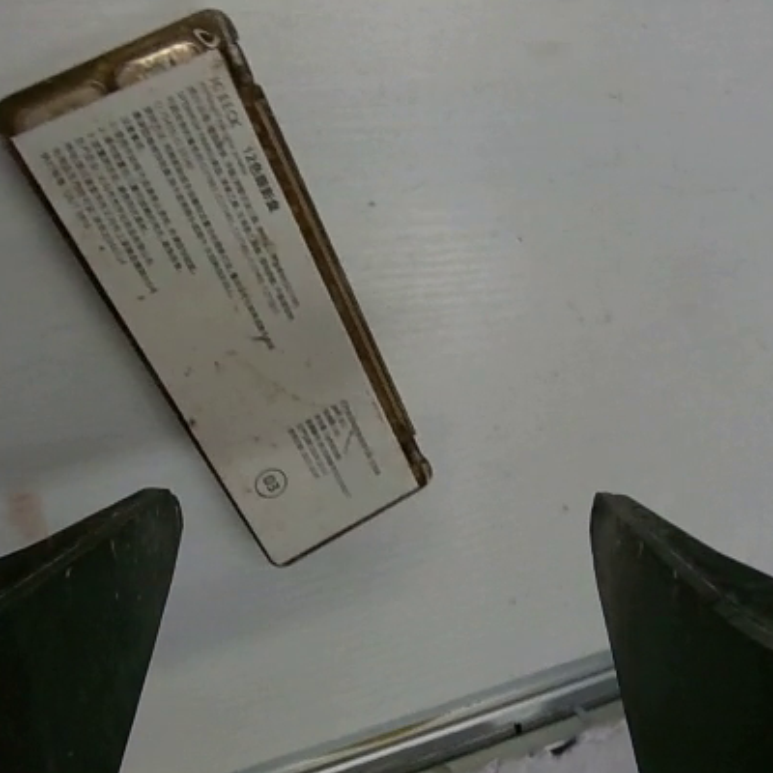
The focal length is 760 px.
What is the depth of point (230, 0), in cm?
16.2
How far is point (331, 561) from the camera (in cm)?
22.9
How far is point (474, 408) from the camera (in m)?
0.23
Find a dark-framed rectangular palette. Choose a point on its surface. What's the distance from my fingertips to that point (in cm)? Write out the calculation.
Where the fingertips would meet: pixel (381, 508), depth ≈ 14.9 cm
Dark-framed rectangular palette: pixel (211, 281), depth ≈ 17.4 cm
Forward = object depth - fingertip depth = 17.4 - 14.9 = 2.5 cm
Right of the fingertips ≈ -4.0 cm
Down from the fingertips ≈ -4.9 cm
Straight-line distance = √(forward² + right² + down²) = √(2.5² + (-4.0)² + (-4.9)²) = 6.8 cm
